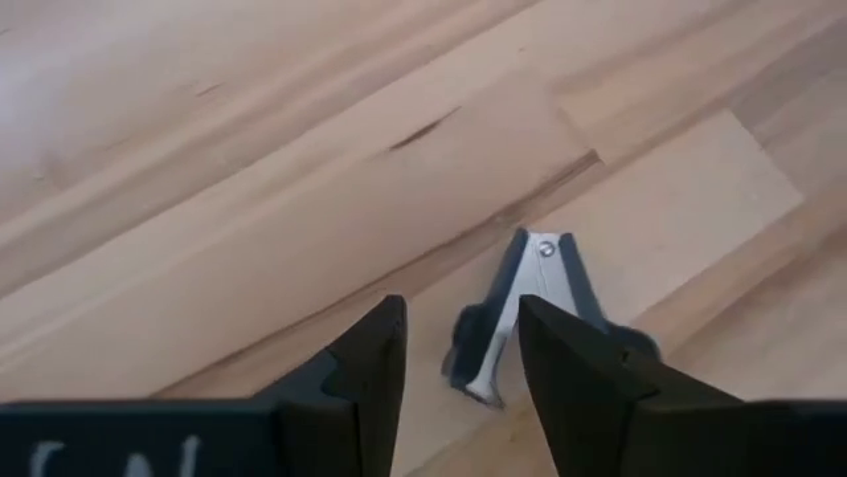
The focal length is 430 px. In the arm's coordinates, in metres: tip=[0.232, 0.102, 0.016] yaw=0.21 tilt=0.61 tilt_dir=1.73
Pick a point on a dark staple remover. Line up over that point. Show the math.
Dark staple remover: pixel (531, 312)
Spot straight below the gripper: (459, 323)
Gap right in the image ~ 0.012 m
Gap up in the image ~ 0.000 m
Image right, in the arm's axes = (cos(yaw), sin(yaw)) = (cos(0.21), sin(0.21)) = (0.978, 0.208)
Image up, in the arm's axes = (-sin(yaw), cos(yaw)) = (-0.208, 0.978)
Move = gap right * image right + gap up * image up = 0.012 * (0.978, 0.208) + 0.000 * (-0.208, 0.978) = (0.012, 0.002) m
Target = tip + move = (0.232, 0.102) + (0.012, 0.002) = (0.244, 0.104) m
Length of the move = sqrt(0.012**2 + 0.002**2) = 0.012 m
Lined up to begin with (within 0.02 m)? 0.012 < 0.02, so yes
